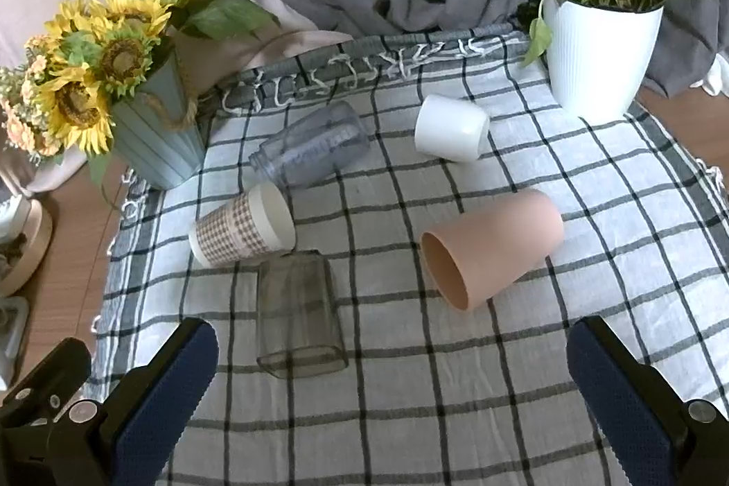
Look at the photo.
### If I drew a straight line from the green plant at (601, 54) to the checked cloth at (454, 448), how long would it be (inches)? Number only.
15.7

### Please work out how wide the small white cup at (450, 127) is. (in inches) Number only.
2.9

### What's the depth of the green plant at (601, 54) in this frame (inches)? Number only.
15.6

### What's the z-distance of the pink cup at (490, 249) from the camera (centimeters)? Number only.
31.4

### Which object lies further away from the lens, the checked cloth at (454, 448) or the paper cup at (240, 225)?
paper cup

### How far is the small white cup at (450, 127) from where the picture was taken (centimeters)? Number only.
42.8

